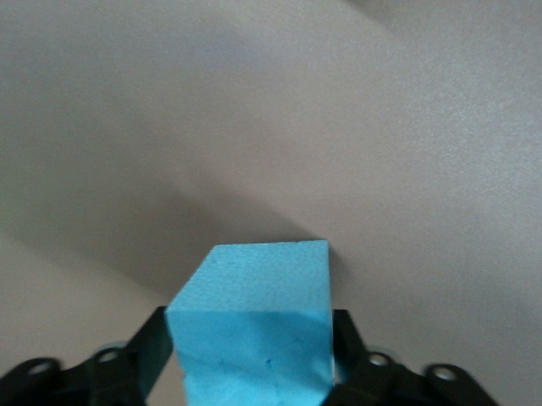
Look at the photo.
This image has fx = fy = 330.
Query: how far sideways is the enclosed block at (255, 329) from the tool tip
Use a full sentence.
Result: Laterally, the enclosed block at (255, 329) lies away from the gripper tips by 0.4 centimetres right.
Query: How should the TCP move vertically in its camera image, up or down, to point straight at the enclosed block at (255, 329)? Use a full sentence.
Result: In my own camera frame, to point at the enclosed block at (255, 329) I have to go up.
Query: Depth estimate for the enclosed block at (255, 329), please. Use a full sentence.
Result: The distance between the camera and the enclosed block at (255, 329) comes out to 11.4 centimetres.
